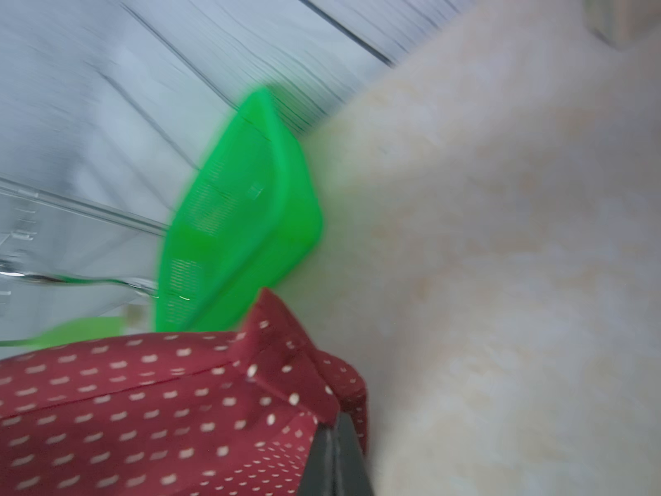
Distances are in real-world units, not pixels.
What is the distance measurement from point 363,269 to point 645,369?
206 millimetres

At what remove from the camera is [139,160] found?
0.55 m

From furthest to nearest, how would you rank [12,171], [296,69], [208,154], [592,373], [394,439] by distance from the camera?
[12,171], [208,154], [296,69], [394,439], [592,373]

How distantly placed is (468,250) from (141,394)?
0.22 meters

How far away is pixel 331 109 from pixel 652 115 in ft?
1.05

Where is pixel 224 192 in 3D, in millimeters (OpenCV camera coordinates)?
(-188, -90, 501)

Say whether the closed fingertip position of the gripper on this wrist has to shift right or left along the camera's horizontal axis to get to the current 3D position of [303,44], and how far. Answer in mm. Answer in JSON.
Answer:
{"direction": "left", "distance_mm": 37}

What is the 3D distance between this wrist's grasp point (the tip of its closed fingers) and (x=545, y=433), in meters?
0.16

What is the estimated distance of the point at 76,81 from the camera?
17.16 inches

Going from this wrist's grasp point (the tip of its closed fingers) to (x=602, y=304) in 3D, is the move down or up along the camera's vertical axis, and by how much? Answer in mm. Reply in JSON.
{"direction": "up", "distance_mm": 21}

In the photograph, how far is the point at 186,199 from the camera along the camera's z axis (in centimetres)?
50.1

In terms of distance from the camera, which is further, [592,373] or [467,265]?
[467,265]

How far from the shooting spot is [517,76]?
0.23 metres

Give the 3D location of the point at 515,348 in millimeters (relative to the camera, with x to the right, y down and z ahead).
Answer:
(128, 65, 186)

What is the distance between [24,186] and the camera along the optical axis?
56.8 cm

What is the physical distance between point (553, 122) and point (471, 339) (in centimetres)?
16.0

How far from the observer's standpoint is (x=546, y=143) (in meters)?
0.20

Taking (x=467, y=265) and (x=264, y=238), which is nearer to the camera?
(x=467, y=265)

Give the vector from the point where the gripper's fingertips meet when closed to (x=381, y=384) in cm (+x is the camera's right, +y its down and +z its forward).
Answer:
(4.4, 6.3, 15.7)

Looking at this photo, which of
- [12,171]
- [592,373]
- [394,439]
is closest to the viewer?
[592,373]

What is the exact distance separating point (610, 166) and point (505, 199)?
2.37 inches

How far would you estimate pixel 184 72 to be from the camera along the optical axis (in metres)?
0.40

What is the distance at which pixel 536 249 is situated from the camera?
190mm

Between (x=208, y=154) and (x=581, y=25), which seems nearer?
(x=581, y=25)

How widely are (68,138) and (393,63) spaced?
0.57 meters

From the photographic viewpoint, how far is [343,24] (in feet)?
1.07

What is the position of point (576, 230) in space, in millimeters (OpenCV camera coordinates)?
(162, -10, 177)
